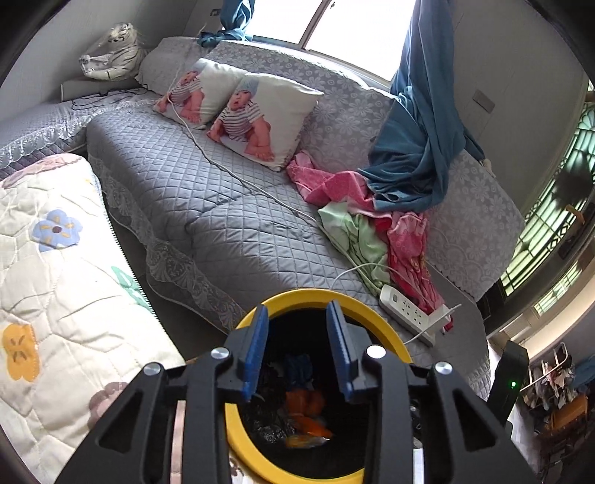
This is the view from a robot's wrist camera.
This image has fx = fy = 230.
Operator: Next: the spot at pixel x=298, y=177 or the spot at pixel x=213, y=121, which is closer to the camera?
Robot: spot at pixel x=298, y=177
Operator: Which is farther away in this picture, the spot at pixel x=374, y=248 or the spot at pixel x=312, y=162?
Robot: spot at pixel x=312, y=162
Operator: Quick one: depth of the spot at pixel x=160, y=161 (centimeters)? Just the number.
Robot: 54.5
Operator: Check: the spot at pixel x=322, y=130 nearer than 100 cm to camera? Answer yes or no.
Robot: yes
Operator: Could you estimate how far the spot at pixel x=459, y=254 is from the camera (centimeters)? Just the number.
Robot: 76.9
